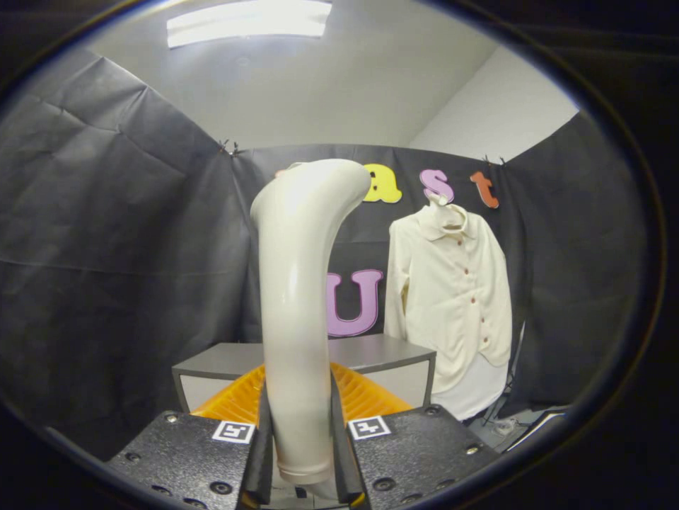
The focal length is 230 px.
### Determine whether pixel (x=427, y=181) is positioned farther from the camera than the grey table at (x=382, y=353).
Yes.

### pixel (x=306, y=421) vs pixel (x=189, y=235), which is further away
Pixel (x=189, y=235).

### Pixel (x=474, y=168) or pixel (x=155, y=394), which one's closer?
Pixel (x=155, y=394).

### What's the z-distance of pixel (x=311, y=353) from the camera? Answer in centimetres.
9.9 cm.

